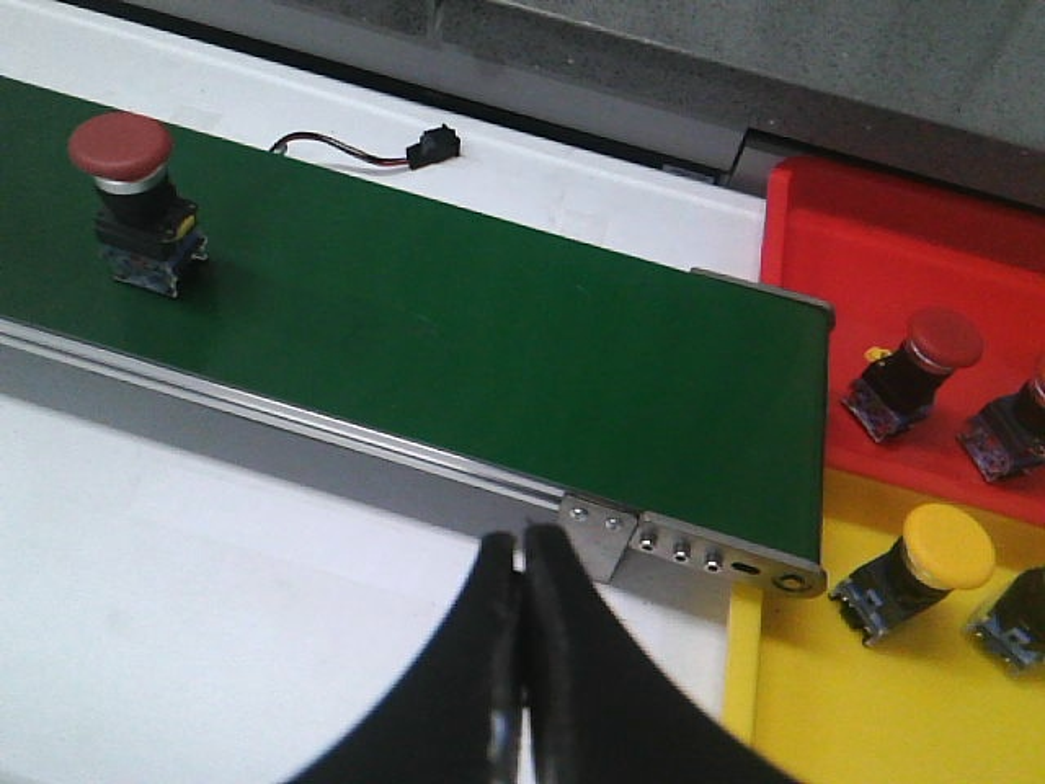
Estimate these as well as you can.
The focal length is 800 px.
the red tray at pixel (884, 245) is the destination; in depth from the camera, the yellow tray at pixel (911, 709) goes farther
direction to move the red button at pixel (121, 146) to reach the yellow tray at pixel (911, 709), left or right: right
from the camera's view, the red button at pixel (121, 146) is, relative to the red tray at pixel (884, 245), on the left.
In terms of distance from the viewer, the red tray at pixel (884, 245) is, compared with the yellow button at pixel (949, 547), farther.
